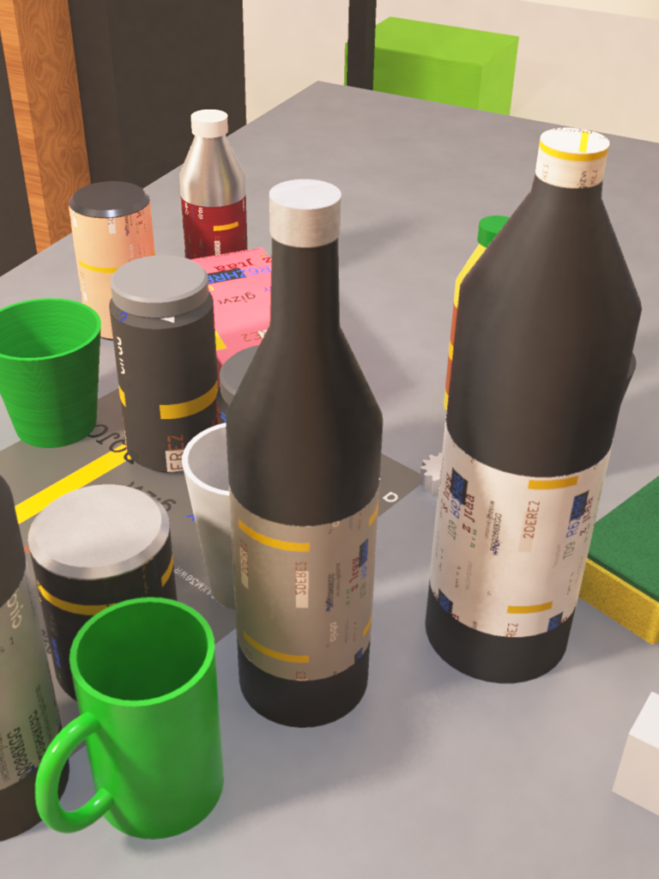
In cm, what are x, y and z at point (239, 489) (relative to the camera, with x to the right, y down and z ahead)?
(-4.3, 2.4, 50.5)

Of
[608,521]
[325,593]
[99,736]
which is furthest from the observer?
[608,521]

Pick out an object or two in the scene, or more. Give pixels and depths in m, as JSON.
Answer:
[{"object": "jar", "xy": [164, 357], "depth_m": 0.701}, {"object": "bottle", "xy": [212, 190], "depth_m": 0.889}]

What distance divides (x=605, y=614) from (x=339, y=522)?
240 millimetres

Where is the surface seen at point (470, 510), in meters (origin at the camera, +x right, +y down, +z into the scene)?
(0.074, 0.037, 0.552)

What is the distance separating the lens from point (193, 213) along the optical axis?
2.972 feet

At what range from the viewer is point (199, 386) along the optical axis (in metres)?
0.728

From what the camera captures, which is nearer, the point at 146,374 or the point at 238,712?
the point at 238,712

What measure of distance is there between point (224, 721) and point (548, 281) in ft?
0.991

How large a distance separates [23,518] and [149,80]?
1371mm

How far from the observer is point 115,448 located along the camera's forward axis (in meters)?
0.790

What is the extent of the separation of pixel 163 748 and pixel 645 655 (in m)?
0.305

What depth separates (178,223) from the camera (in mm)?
1102

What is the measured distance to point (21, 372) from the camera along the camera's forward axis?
0.736 metres

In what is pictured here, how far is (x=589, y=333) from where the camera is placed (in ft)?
1.565

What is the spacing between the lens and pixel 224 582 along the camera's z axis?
644 millimetres

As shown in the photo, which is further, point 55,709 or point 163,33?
point 163,33

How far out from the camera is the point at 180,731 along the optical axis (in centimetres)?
49.0
